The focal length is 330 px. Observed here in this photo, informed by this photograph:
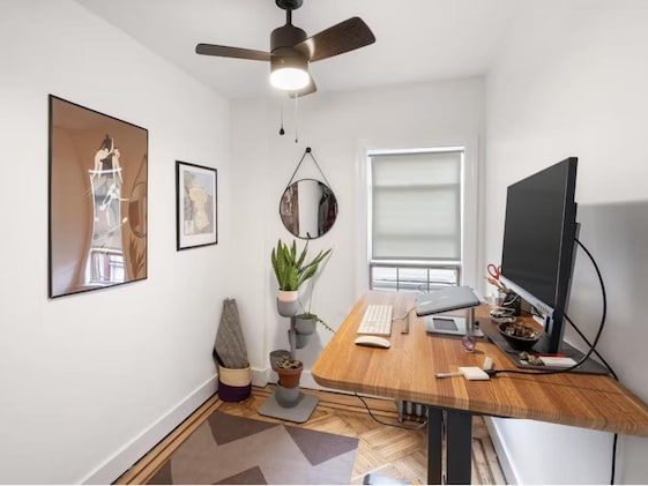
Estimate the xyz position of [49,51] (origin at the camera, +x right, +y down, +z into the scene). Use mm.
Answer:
(-1271, -885, 1462)

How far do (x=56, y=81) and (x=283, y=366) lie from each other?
87.4 inches

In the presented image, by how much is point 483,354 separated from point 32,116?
2075 millimetres

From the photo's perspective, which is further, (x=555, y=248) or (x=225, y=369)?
(x=225, y=369)

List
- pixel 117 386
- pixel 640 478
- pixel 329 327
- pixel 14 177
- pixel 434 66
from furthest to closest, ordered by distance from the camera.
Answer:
1. pixel 329 327
2. pixel 434 66
3. pixel 117 386
4. pixel 14 177
5. pixel 640 478

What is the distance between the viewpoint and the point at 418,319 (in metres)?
1.55

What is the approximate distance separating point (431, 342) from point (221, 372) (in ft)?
6.65

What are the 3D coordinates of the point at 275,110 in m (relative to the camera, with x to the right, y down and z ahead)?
(-0.43, -1.17, 2.87)

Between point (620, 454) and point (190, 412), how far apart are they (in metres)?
2.47

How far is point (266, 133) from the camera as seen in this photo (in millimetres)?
2873

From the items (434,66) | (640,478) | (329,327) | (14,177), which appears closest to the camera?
(640,478)

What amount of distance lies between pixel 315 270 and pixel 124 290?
4.66ft

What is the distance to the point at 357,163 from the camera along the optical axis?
2.70 metres

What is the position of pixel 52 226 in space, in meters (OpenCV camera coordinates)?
(-1.26, -0.07, 1.47)

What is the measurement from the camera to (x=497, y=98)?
85.4 inches

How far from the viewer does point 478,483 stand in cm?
180

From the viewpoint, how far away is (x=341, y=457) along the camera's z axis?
200 centimetres

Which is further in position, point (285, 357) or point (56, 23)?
point (285, 357)

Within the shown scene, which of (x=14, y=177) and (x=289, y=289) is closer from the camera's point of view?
(x=14, y=177)

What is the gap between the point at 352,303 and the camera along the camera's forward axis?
2759 millimetres

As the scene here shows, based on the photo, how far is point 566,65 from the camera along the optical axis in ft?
4.02

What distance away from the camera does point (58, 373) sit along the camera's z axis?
152 cm

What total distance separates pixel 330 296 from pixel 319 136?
137 centimetres
